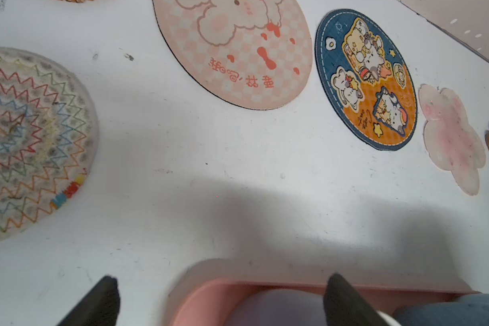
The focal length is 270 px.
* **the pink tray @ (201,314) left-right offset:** 12 millimeters to the left
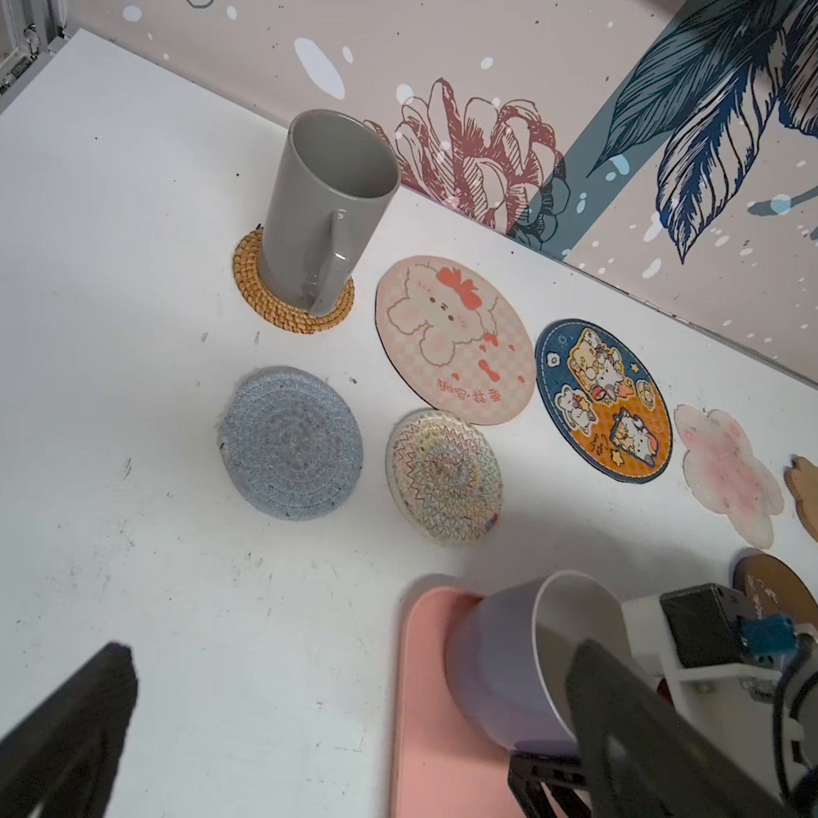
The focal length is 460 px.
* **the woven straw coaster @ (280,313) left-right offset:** 55 millimeters to the left
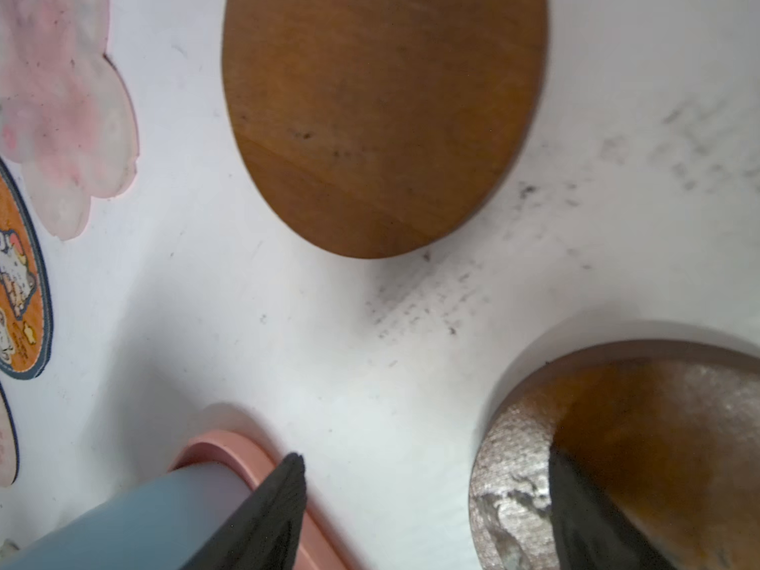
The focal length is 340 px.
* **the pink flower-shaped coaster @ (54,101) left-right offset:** 199 millimeters to the left
